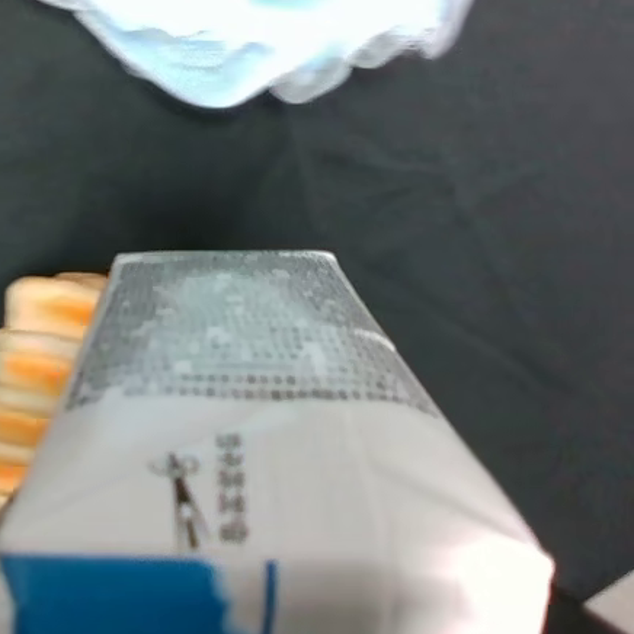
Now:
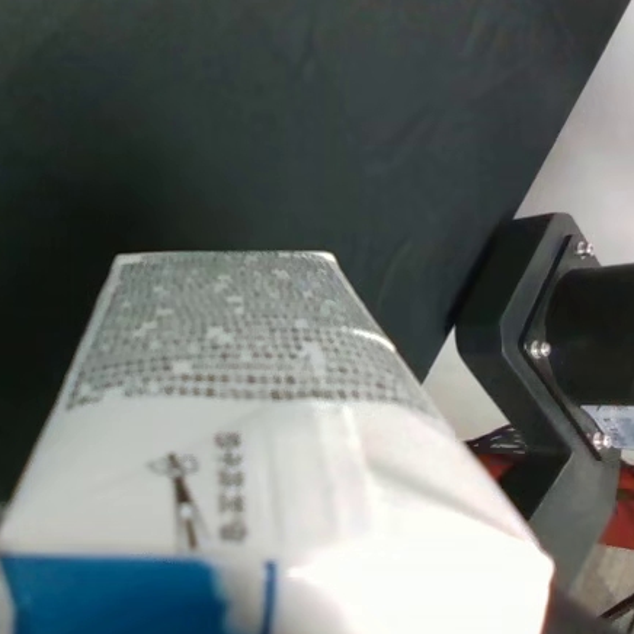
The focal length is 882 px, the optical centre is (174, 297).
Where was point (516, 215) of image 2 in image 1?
out of view
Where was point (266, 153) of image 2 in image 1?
[627, 315]
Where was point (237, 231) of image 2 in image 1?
[588, 366]
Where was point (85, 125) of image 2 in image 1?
[523, 245]
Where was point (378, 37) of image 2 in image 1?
out of view
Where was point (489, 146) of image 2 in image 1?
out of view
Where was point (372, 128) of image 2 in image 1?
out of view
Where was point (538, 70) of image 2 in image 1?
out of view
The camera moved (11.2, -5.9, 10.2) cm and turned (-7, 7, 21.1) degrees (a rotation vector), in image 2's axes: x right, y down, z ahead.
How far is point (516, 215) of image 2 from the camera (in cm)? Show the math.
In image 1: out of view, so can't triangulate
Depth by eye ~ 48.1 cm
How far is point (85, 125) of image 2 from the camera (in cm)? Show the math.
In image 1: (523, 245)
Lens distortion: small
Corrected for the turn = (523, 245) rotated by (7, -7, -21.1) degrees = (352, 40)
Disparity in x = 352 - 85 = 267 px
Pixels from centre = 352 - 174 = 178 px
Depth = (focal length * move right - pixels from centre * move ahead) / disparity = (882 * 11.2 - 178 * 10.2) / 267 = (9878.4 - 1815.6) / 267 = 8062.8 / 267 = 30.2 cm
